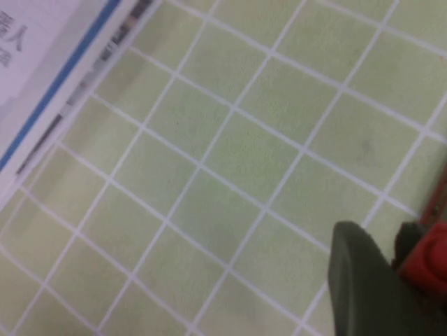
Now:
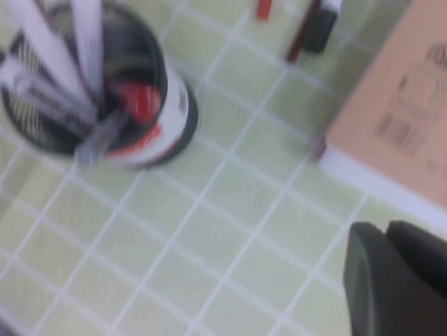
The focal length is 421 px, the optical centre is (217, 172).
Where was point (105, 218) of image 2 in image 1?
out of view
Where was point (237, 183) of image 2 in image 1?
out of view
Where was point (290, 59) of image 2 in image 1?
out of view
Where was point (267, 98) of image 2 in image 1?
out of view
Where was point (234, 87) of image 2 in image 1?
out of view
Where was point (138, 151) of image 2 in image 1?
out of view
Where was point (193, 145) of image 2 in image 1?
out of view
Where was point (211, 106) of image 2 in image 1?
out of view
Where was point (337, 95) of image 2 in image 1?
out of view
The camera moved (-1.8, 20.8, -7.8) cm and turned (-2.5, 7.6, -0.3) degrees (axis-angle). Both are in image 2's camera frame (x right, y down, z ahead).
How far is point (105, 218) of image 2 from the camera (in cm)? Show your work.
In image 1: out of view, so can't triangulate
Estimated depth ≈ 31.7 cm
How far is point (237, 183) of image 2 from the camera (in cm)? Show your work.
In image 1: out of view, so can't triangulate
Estimated depth ≈ 30.3 cm
